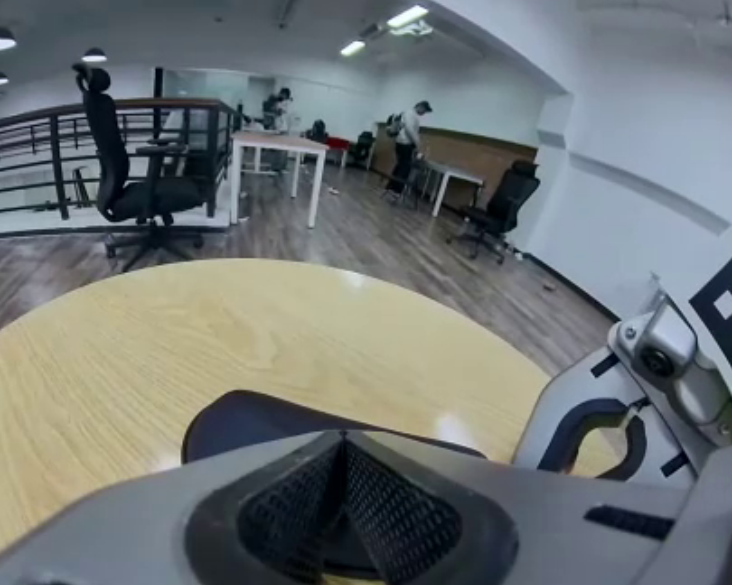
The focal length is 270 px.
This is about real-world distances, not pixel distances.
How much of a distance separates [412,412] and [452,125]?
18.630 ft

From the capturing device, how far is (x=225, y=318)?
0.751 feet

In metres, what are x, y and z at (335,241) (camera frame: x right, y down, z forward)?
(-0.275, -0.469, 2.437)

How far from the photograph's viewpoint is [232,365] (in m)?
0.190

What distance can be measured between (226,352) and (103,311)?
134 mm

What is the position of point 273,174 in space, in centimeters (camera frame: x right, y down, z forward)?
(-155.5, -205.1, 432.2)

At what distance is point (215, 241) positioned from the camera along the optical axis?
1884 millimetres

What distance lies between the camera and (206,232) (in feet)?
6.424

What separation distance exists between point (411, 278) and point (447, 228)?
2.019 m

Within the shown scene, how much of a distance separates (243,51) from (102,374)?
6612 millimetres

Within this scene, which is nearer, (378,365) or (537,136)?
(378,365)

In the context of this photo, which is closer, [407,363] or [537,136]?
[407,363]

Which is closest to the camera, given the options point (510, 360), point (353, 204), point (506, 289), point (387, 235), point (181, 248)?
point (510, 360)

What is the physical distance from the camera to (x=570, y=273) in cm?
307.9

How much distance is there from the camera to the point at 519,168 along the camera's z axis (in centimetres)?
286.7

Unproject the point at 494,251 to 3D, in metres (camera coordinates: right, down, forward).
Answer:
(1.574, -0.499, 3.209)

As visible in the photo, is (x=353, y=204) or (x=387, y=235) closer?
(x=387, y=235)

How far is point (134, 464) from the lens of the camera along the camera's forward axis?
4.28 inches

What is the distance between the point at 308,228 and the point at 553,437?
2589mm

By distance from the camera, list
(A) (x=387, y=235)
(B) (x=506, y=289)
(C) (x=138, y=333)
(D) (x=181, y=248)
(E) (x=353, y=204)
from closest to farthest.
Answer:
(C) (x=138, y=333)
(D) (x=181, y=248)
(B) (x=506, y=289)
(A) (x=387, y=235)
(E) (x=353, y=204)

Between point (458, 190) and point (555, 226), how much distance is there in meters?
1.991

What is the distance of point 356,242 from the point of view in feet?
8.258

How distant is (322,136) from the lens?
5.714 metres
